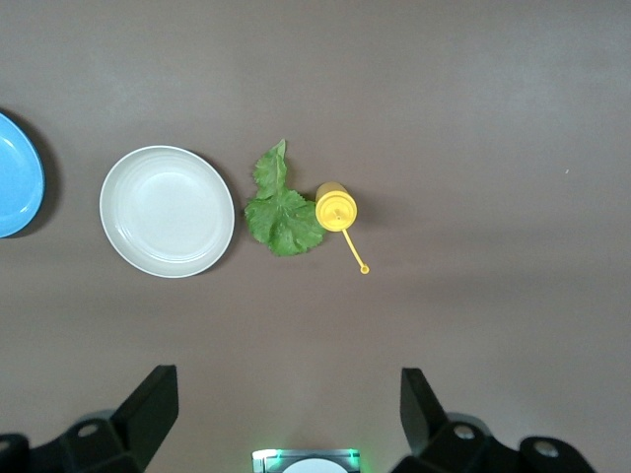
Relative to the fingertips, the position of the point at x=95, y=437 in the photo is lower.
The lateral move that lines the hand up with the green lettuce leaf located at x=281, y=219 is 4.0 cm to the left.
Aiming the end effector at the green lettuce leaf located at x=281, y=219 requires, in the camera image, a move up.
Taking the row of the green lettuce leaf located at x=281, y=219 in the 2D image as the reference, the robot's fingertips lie below it.
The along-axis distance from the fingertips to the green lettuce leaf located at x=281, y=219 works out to 41.3 cm.
